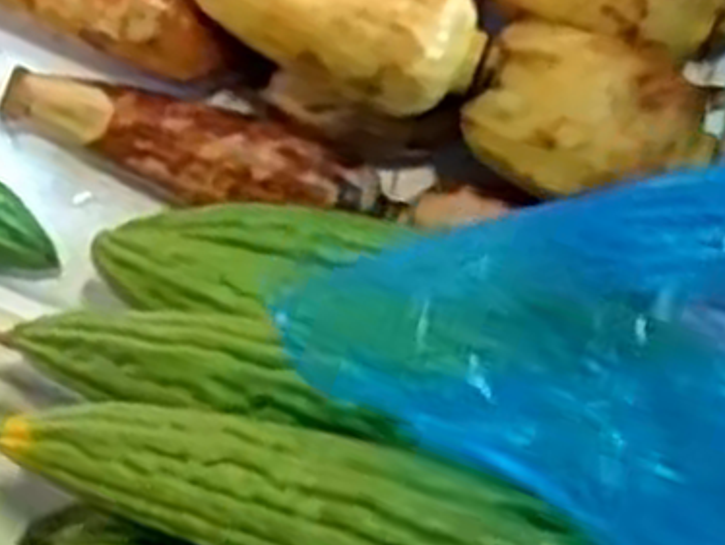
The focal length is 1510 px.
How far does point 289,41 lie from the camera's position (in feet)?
2.47

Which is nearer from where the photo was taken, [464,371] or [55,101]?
[464,371]

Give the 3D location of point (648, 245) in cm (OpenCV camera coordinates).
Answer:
(9.4, -1.0, 51.9)

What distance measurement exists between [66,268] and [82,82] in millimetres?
101

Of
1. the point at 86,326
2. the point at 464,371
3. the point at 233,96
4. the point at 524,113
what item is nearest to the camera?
the point at 464,371

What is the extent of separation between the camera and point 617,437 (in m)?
0.53

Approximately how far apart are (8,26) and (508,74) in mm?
279

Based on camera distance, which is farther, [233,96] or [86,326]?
[233,96]

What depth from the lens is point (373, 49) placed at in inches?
29.19

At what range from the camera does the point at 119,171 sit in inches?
32.11

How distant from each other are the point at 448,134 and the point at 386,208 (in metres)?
0.05

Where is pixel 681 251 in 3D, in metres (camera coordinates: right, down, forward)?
(0.104, -0.008, 0.514)

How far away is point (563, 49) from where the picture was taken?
755 millimetres

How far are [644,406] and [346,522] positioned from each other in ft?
0.41

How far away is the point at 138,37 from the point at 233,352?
0.24 metres

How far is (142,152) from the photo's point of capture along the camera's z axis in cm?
79.4

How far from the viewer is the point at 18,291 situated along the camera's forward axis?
788 millimetres

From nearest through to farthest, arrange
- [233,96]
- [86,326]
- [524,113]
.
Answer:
[86,326], [524,113], [233,96]

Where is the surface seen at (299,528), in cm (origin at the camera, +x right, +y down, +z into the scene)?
(-2.4, 9.6, 57.9)

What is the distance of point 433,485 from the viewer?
0.58 meters

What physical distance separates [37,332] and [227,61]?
20.4 centimetres

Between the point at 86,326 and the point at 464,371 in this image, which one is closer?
the point at 464,371

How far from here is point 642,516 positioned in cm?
53.6
